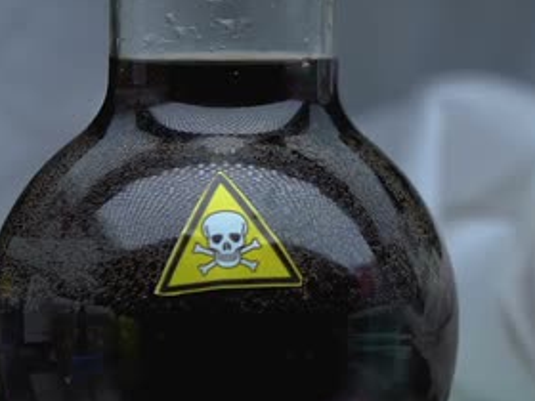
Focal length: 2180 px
[request] Quick one: depth of the spot at (291, 172), in centimeters? Answer in JSON.
[reply] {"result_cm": 50.5}
[request] How far does the camera sit from the yellow triangle hazard sticker at (226, 249), in centimeters? Answer in JSON.
[reply] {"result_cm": 49.0}
[request] What is the distance between the camera and the spot at (46, 277), in centimeters? Answer in JSON.
[reply] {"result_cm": 49.7}
[request] Need depth of the spot at (327, 144) from the camera. Measure in centimeters. Answer in JSON.
[reply] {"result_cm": 52.0}
[request] Distance from camera to the spot at (297, 65): does it exceed 30 centimetres? Answer in JSON.
[reply] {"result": true}
[request] For the log: distance between the spot at (291, 172) and the yellow triangle hazard sticker at (226, 249), in centimeters? Answer in JSON.
[reply] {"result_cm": 2.6}
